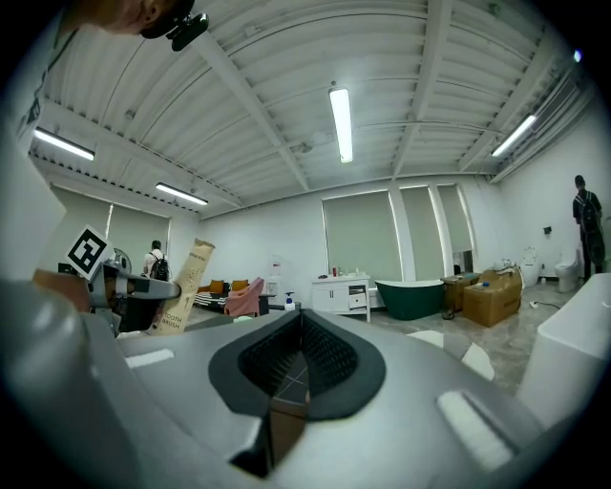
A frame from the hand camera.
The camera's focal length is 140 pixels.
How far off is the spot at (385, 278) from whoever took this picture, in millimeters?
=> 2647 millimeters.
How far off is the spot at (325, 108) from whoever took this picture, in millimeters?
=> 1373 millimeters.
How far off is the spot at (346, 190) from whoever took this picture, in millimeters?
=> 3118 millimeters.
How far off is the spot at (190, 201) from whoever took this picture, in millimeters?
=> 3371 millimeters.
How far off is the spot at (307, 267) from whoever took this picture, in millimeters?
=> 3089 millimeters.
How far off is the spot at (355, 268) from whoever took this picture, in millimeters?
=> 2845 millimeters.
